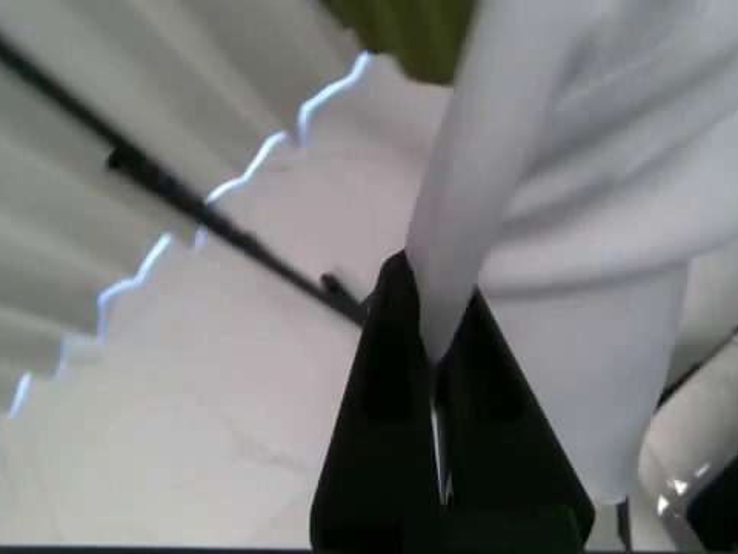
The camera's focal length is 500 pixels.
What's nearer the camera in this picture, the surface at <724, 468> or the surface at <151, 257>?
=> the surface at <724, 468>
What's nearer the camera in this picture, the surface at <152, 399> or the surface at <397, 31>?
=> the surface at <397, 31>
What's nearer the camera in this picture, the surface at <712, 440> or the surface at <206, 156>?
=> the surface at <712, 440>
Camera distance of the surface at <271, 391>?
=> 1.173 m
If you stretched a string from the surface at <712, 440> straight to the surface at <397, 31>, how long would it be?
=> 0.675 m
